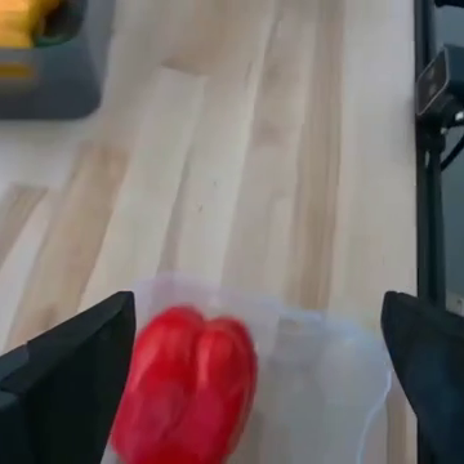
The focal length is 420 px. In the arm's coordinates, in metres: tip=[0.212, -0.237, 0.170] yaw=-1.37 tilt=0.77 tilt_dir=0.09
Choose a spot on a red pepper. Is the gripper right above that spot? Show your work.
Red pepper: pixel (183, 413)
Spot straight below the gripper: (220, 361)
Gap right in the image ≈ -0.017 m
Gap up in the image ≈ -0.024 m
Image right, in the arm's axes = (cos(yaw), sin(yaw)) = (cos(-1.37), sin(-1.37)) = (0.199, -0.980)
Image up, in the arm's axes = (-sin(yaw), cos(yaw)) = (0.980, 0.199)
Move = gap right * image right + gap up * image up = -0.017 * (0.199, -0.980) + (-0.024) * (0.980, 0.199) = (-0.027, 0.012) m
New position = tip + move = (0.212, -0.237) + (-0.027, 0.012) = (0.185, -0.225) m
Distance to move = sqrt((-0.027)^2 + 0.012^2) = 0.030 m
Lined up (within 0.02 m)? 0.030 >= 0.02, so no
